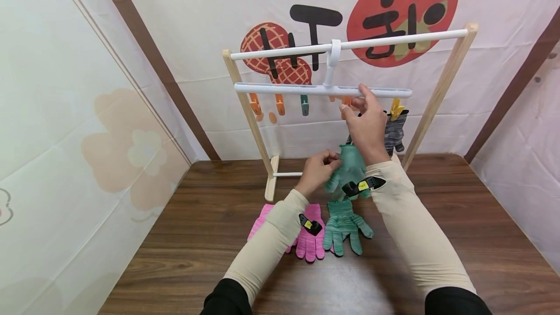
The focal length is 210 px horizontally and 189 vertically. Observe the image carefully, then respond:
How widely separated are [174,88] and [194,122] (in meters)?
0.138

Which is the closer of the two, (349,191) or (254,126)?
(349,191)

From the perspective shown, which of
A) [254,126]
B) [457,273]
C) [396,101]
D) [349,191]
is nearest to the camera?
[457,273]

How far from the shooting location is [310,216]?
597 millimetres

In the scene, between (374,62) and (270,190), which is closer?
(374,62)

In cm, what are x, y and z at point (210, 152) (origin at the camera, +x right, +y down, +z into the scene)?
(-31.5, -2.4, 82.7)

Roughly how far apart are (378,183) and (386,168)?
3.3cm

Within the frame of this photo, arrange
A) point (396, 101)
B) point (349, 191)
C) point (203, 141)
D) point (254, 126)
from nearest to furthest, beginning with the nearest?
1. point (349, 191)
2. point (396, 101)
3. point (254, 126)
4. point (203, 141)

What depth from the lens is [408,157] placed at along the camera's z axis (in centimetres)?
61.1

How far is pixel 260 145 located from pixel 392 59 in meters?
0.429

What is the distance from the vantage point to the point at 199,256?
55.8 cm

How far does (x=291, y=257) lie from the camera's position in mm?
524

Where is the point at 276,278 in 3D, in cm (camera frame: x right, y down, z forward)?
(-3.4, 31.7, 49.5)

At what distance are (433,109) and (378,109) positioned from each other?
18.6cm

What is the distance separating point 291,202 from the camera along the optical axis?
0.413 metres

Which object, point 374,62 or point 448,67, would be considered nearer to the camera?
point 448,67

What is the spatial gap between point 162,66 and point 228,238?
0.559 meters

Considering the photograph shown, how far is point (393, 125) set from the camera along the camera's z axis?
0.522 m

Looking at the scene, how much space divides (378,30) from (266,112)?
14.89 inches

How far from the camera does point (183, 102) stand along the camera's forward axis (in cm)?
65.5

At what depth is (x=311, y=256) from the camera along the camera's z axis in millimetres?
512

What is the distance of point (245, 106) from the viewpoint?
480 millimetres

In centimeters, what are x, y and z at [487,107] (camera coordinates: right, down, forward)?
(57.5, -16.3, 61.1)
